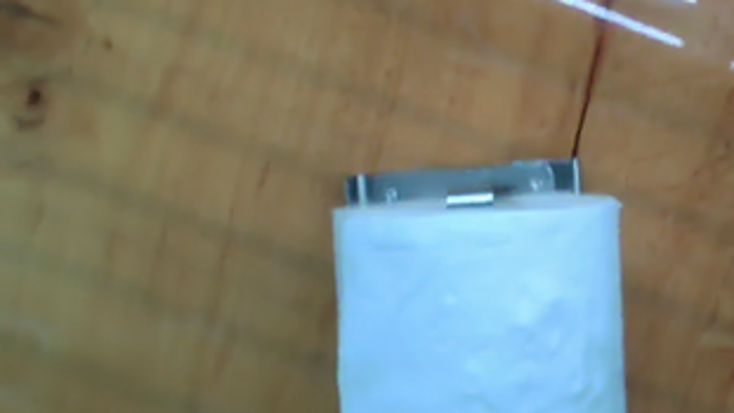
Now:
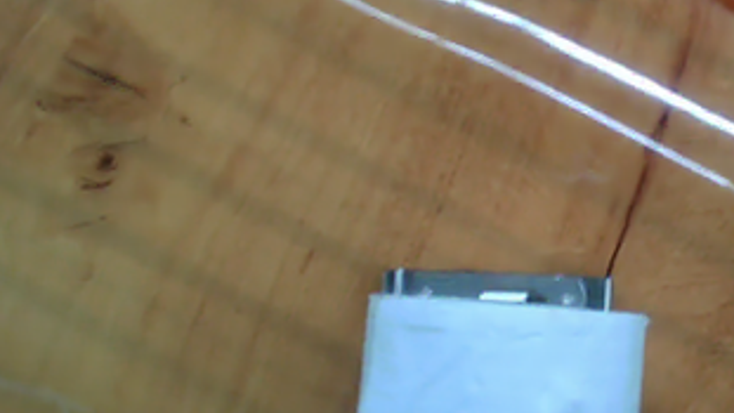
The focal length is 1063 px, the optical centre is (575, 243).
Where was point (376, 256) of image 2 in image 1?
[334, 162]
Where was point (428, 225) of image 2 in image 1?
[382, 124]
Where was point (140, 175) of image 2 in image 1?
[73, 107]
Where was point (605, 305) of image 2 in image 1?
[575, 187]
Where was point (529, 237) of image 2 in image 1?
[489, 125]
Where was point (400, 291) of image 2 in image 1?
[363, 202]
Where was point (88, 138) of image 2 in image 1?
[11, 75]
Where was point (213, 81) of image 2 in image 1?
out of view
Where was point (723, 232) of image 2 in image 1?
[686, 97]
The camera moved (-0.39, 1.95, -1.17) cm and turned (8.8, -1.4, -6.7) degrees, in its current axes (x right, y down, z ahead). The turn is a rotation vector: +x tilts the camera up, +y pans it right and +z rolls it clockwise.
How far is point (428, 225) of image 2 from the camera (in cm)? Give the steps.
Same point in image 1: (382, 124)
Lens distortion: small
Corrected for the turn = (382, 124) rotated by (-8.8, 1.4, 6.7) degrees = (415, 268)
Parallax in y = 268 − 225 = 43 px
Pixels from centre = 268 − 243 = 25 px
Depth = (focal length × move down − pixels from centre × move ahead) ÷ parallax = (1063 × 1.95 − 25 × (-1.17)) ÷ 43 = (2072.85 − (-29.25)) ÷ 43 = 2102.1 ÷ 43 = 48.9 cm
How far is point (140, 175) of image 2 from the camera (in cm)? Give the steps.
Same point in image 1: (73, 107)
Lens distortion: small
Corrected for the turn = (73, 107) rotated by (-8.8, 1.4, 6.7) degrees = (119, 216)
Parallax in y = 216 − 175 = 41 px
Pixels from centre = 216 − 243 = -27 px
Depth = (focal length × move down − pixels from centre × move ahead) ÷ parallax = (1063 × 1.95 − (-27) × (-1.17)) ÷ 41 = (2072.85 − 31.59) ÷ 41 = 2041.26 ÷ 41 = 49.8 cm
